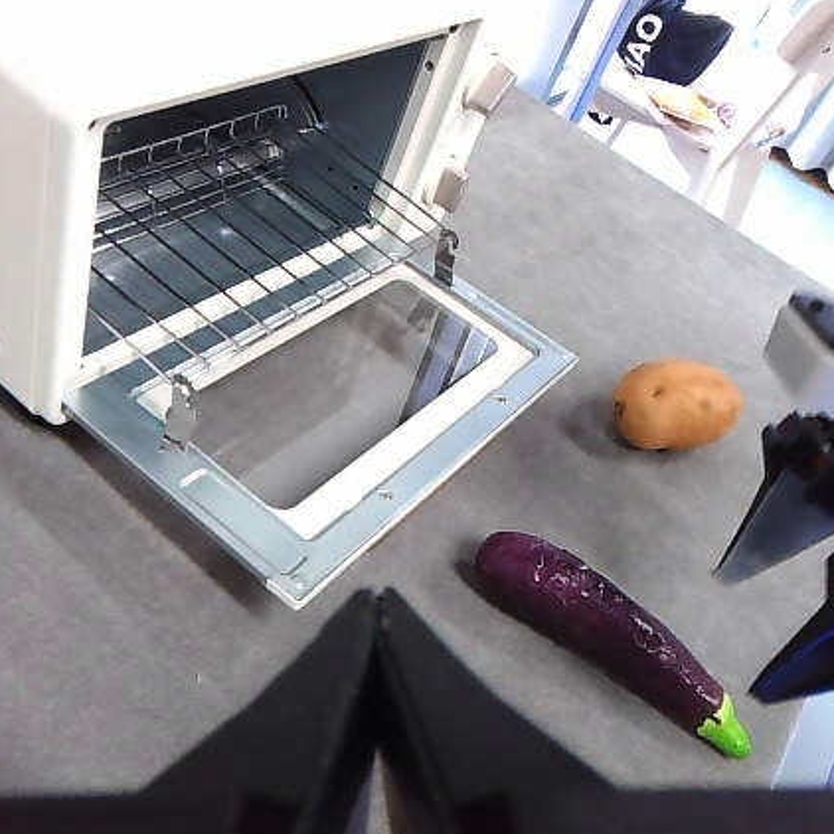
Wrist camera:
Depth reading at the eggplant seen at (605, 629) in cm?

47.0

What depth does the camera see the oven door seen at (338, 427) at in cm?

55.5

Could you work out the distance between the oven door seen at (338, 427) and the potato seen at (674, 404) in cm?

22.5

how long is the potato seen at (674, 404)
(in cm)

8.8

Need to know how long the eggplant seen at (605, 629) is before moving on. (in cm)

15.7

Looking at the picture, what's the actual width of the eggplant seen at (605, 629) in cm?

4.1

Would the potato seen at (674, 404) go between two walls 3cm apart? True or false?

False

